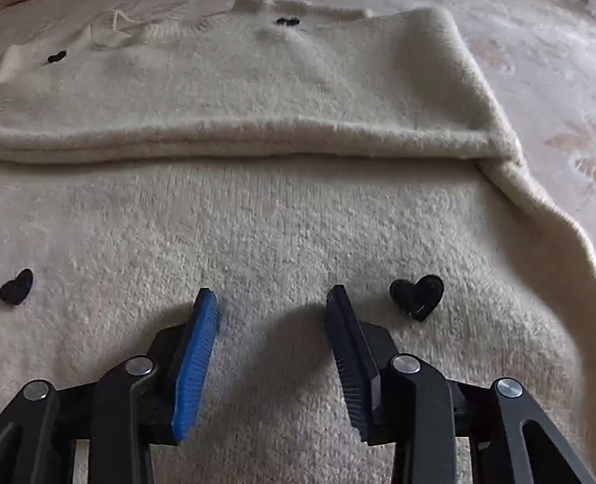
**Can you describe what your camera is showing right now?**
I see a cream knitted garment with small black heart shapes on it, partly folded over on a pale patterned surface, with my two open gripper fingers in front of it.

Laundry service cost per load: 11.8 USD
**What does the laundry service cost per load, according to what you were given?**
11.8 USD

**Work out how far the cream sweater at [211, 95] is from the camera's viewpoint. Use centimetres. Tell me briefly.**
The cream sweater at [211, 95] sits about 21.2 cm away.

**Which of the spot at pixel [233, 467] and the spot at pixel [274, 12] is the camera farther from? Tell me briefly.**
That's the spot at pixel [274, 12].

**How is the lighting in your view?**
Somewhat dim, with soft shadows

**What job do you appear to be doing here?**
I appear to be folding a knitted garment.

**How far back from the lens is the spot at pixel [223, 102]? Use centimetres. Tell me briefly.**
Its depth is about 20.9 cm.

